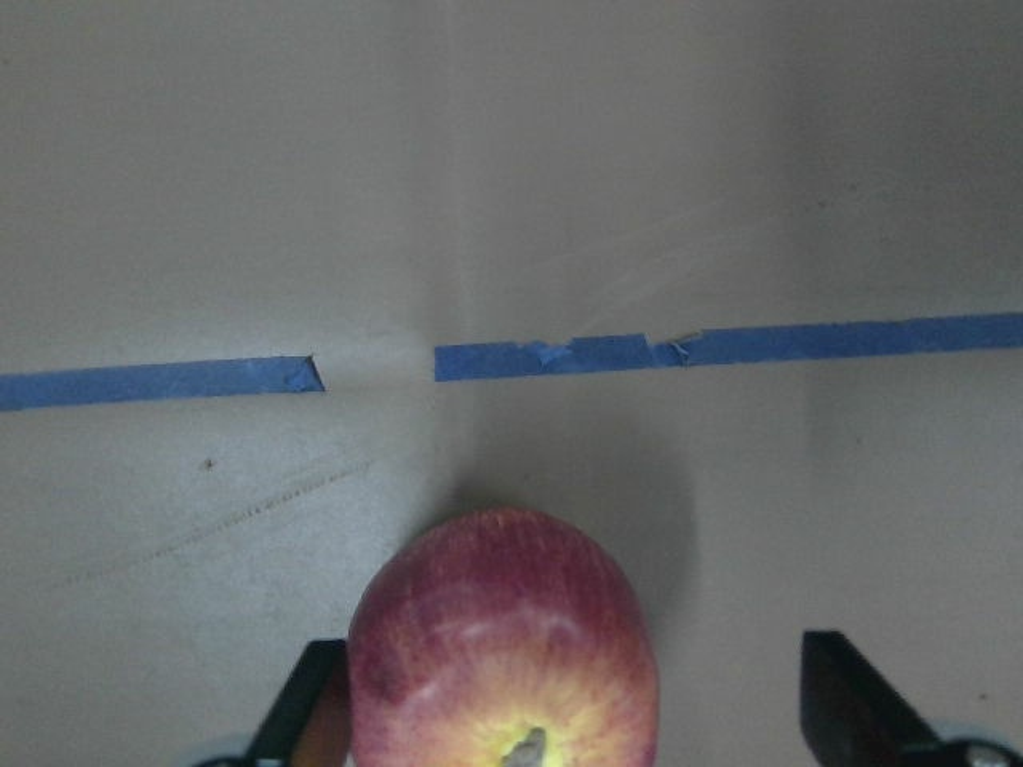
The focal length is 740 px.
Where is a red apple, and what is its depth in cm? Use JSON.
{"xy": [499, 646], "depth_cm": 15.0}
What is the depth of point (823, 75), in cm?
20.2
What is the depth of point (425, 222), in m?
0.20
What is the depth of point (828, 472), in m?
0.21
